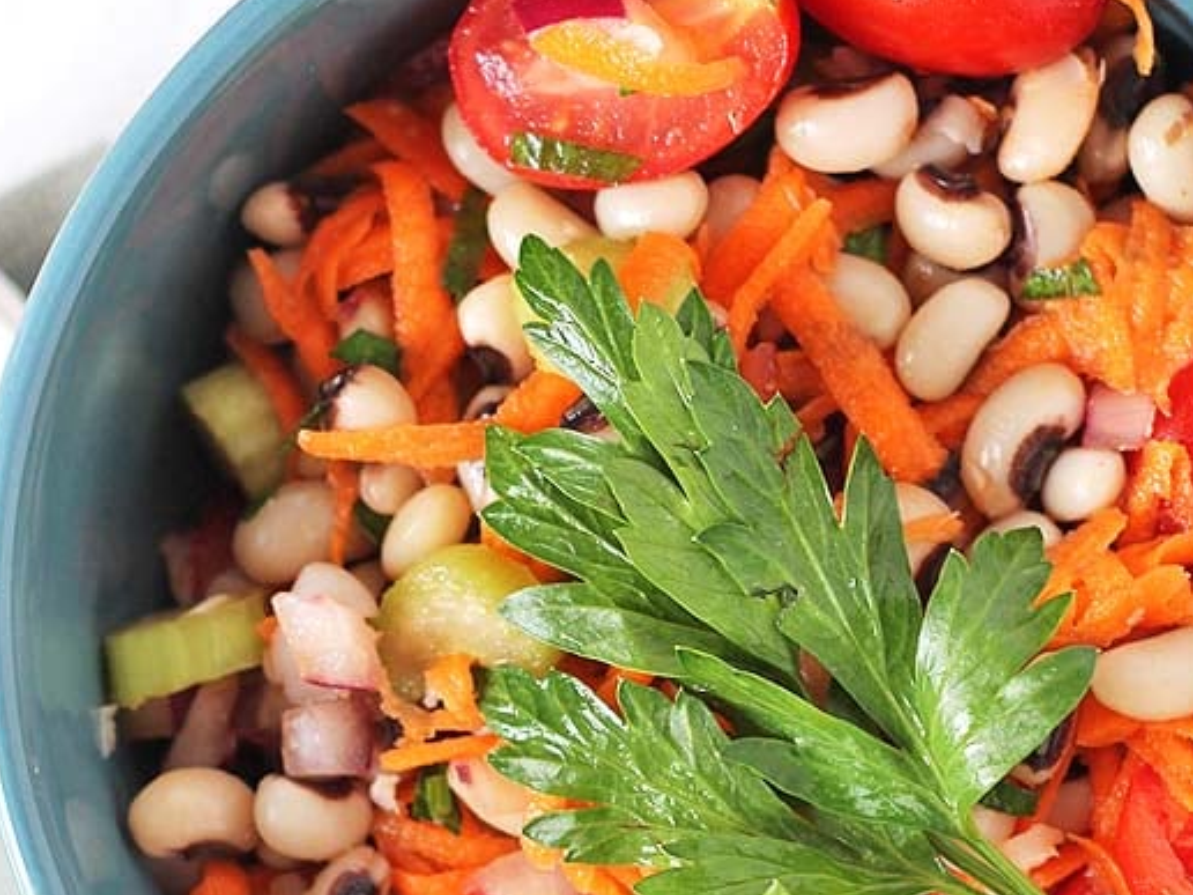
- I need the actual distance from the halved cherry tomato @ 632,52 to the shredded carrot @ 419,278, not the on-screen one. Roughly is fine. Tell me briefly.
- roughly 26 mm
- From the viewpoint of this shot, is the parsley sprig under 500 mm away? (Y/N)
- Y
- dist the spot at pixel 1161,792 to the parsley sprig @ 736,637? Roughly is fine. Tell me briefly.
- I'd say 36 mm.
